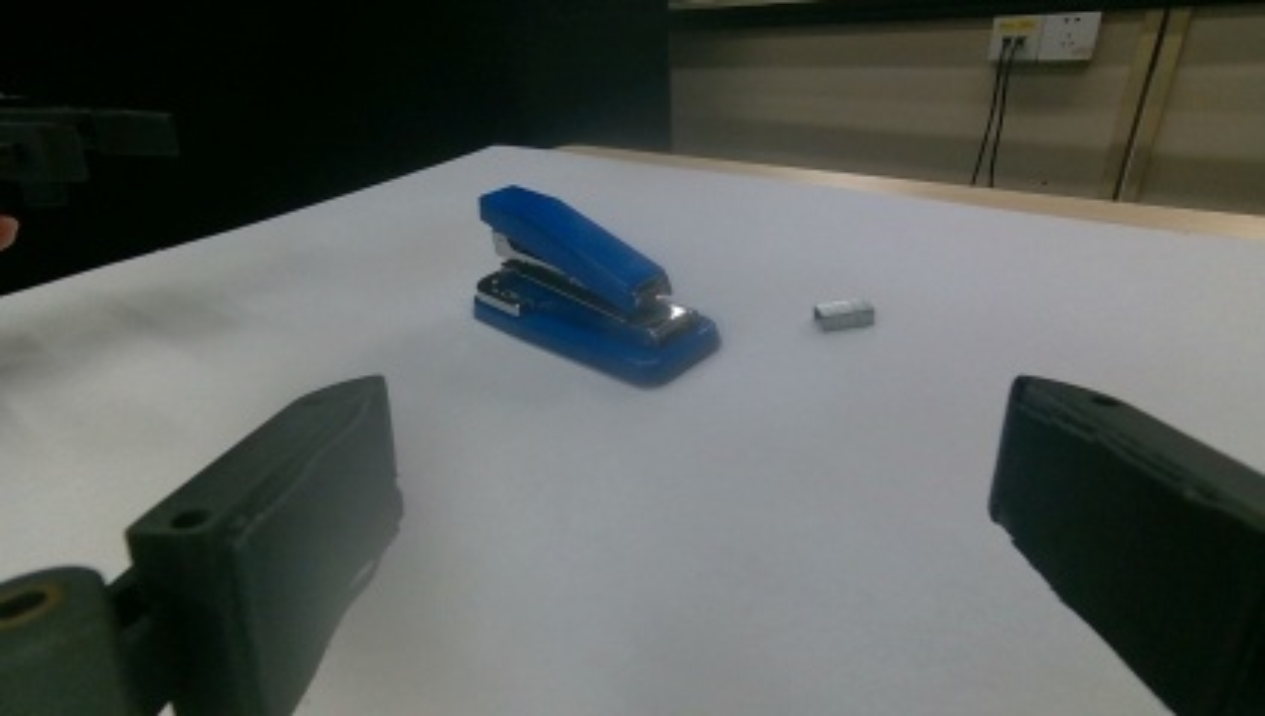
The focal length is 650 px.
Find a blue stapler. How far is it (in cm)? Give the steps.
Position in the image: (577, 293)
Endpoints: (566, 353), (613, 236)
Span in the image = sqrt((613 - 566)^2 + (353 - 236)^2) = 126 px
Actual span ≈ 5.5 cm
Depth = focal length * actual span / span in the image = 650 * 5.5 / 126 = 28.4 cm
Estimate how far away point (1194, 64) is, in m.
1.121
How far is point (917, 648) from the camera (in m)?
0.155
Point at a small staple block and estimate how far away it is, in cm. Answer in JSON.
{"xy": [836, 314], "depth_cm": 28.5}
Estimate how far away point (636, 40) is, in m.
1.301
